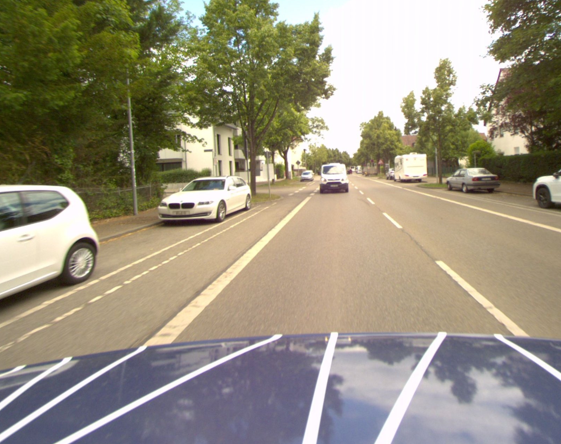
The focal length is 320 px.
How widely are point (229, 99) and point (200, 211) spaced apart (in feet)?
29.5

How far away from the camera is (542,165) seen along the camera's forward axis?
1499cm

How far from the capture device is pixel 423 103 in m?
19.5

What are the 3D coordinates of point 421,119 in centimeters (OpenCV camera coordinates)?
(1076, -765, 2206)

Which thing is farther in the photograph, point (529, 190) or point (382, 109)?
point (382, 109)

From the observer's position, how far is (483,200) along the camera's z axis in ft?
45.1

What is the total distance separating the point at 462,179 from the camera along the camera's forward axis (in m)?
17.0

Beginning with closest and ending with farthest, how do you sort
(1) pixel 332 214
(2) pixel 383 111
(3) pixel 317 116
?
(1) pixel 332 214 < (3) pixel 317 116 < (2) pixel 383 111

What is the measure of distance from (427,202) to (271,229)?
8340mm

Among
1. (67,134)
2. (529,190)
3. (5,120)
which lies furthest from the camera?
(529,190)

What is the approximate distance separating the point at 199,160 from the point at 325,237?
28.9 m

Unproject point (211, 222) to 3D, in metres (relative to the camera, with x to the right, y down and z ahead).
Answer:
(-1.93, -0.02, 10.15)

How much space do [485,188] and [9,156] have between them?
60.6ft

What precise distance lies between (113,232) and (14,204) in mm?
5930

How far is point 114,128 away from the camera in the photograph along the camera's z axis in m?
14.0

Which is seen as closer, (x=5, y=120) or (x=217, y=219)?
(x=5, y=120)

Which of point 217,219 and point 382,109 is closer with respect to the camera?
point 217,219

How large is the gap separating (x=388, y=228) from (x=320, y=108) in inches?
1438

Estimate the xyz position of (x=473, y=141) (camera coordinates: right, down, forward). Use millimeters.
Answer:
(21973, -8936, 32292)

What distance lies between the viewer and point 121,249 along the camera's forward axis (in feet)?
27.7

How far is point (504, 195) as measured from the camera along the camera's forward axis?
15136mm

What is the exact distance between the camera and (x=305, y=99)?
16.6 meters

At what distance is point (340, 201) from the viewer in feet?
54.6
